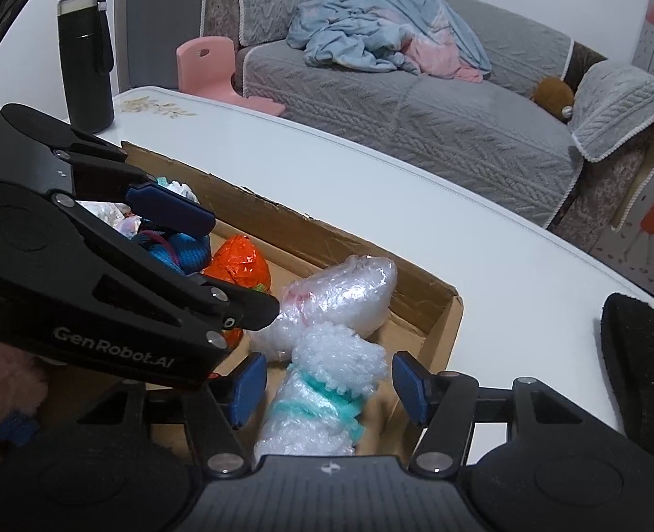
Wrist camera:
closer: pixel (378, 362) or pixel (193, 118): pixel (378, 362)
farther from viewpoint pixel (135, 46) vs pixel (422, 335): pixel (135, 46)
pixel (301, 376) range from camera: 15 centimetres
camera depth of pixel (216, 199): 24 centimetres
